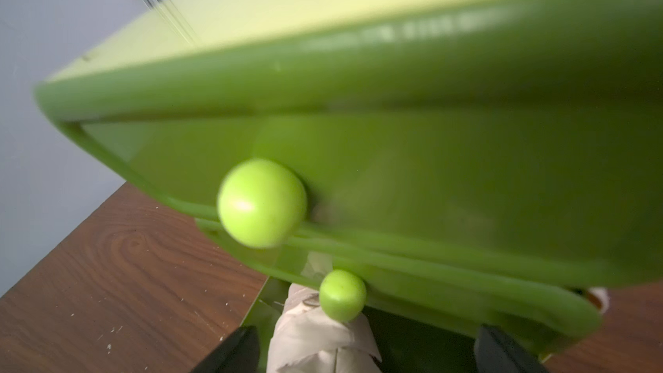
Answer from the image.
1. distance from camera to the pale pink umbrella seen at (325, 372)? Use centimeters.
The image puts the pale pink umbrella seen at (325, 372) at a depth of 14.2 centimeters.
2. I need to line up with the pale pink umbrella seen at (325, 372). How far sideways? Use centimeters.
With respect to the gripper tips, the lateral displacement of the pale pink umbrella seen at (325, 372) is 1.6 centimeters to the left.
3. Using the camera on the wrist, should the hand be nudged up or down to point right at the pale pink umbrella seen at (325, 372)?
Judging by the wrist camera, the tool tip reaches alignment with the pale pink umbrella seen at (325, 372) by moving down.
